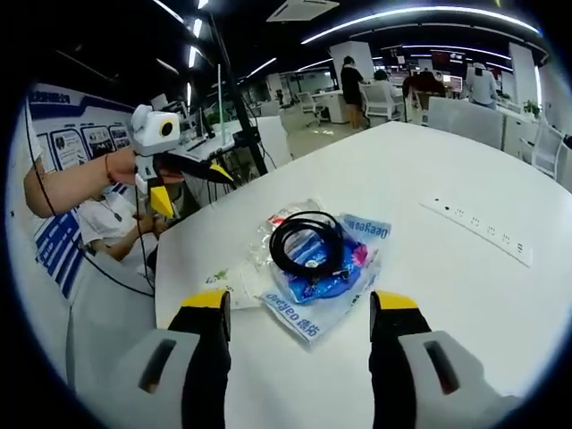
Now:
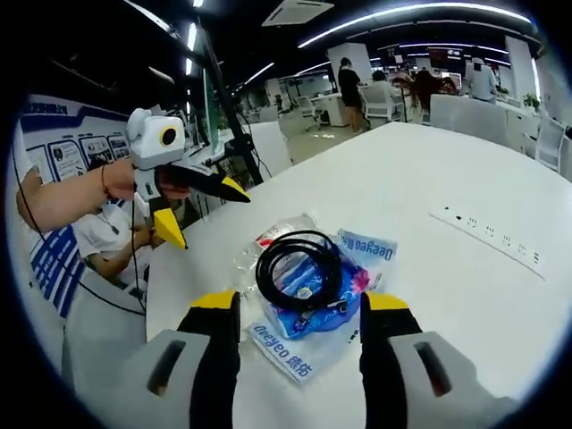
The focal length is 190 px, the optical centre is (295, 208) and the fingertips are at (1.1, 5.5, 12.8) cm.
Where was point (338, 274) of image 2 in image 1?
[341, 249]
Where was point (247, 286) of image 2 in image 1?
[258, 260]
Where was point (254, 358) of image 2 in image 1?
[268, 321]
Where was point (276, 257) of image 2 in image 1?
[287, 234]
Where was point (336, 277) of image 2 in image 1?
[339, 251]
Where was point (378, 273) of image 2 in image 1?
[375, 248]
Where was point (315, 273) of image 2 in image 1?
[321, 248]
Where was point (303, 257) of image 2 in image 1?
[311, 234]
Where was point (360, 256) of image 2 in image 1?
[360, 235]
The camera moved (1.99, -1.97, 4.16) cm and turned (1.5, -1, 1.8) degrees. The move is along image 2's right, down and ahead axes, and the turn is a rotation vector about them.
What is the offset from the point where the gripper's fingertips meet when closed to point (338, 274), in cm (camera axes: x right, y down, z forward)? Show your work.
Match in image 1: (341, 249)
Lens distortion: too large to triangulate
Depth ≈ 22.1 cm
Right of the camera ≈ 5.4 cm
Down from the camera ≈ 8.2 cm
From the fingertips = (right, down, depth) − fingertips = (5.4, 8.2, 22.1) − (1.1, 5.5, 12.8) = (4.3, 2.7, 9.3) cm
Between the fingers? no
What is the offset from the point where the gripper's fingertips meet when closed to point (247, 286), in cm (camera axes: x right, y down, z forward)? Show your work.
Match in image 1: (258, 260)
Lens distortion: too large to triangulate
Depth ≈ 25.6 cm
Right of the camera ≈ -7.2 cm
Down from the camera ≈ 11.5 cm
From the fingertips = (right, down, depth) − fingertips = (-7.2, 11.5, 25.6) − (1.1, 5.5, 12.8) = (-8.3, 6.0, 12.8) cm
Between the fingers? no
